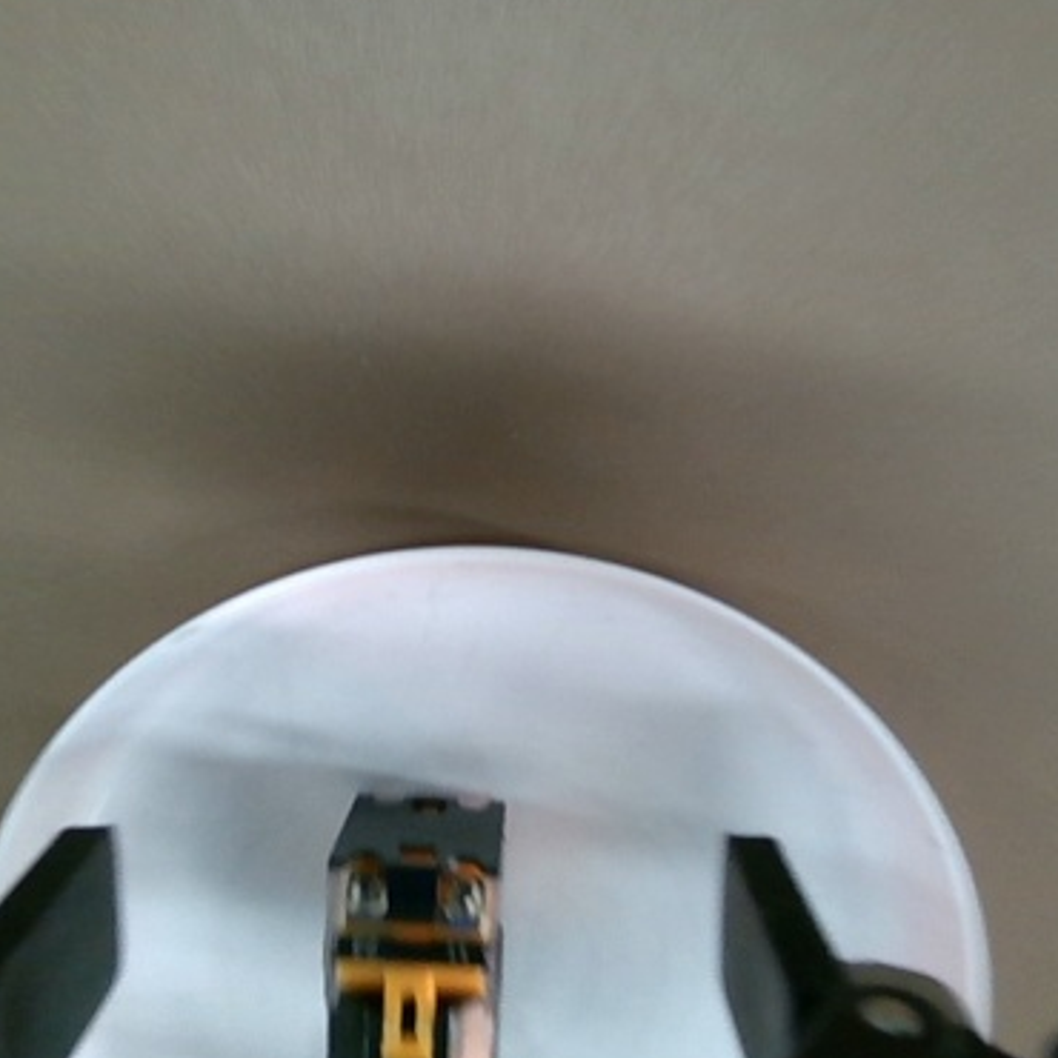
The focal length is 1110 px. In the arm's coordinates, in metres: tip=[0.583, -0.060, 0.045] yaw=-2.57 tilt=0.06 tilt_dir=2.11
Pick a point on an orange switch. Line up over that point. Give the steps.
Orange switch: pixel (413, 962)
Going straight down, the gripper lands at: (442, 744)
Gap right in the image ≈ -0.004 m
Gap up in the image ≈ -0.021 m
Image right, in the arm's axes = (cos(yaw), sin(yaw)) = (cos(-2.57), sin(-2.57)) = (-0.841, -0.541)
Image up, in the arm's axes = (-sin(yaw), cos(yaw)) = (0.541, -0.841)
Move = gap right × image right + gap up × image up = -0.004 × (-0.841, -0.541) + (-0.021) × (0.541, -0.841) = (-0.008, 0.020) m
Target = tip + move = (0.583, -0.060) + (-0.008, 0.020) = (0.575, -0.040) m
Length of the move = √((-0.008)² + 0.020²) = 0.022 m
Lined up to begin with (within 0.02 m)? 0.022 ≥ 0.02, so no
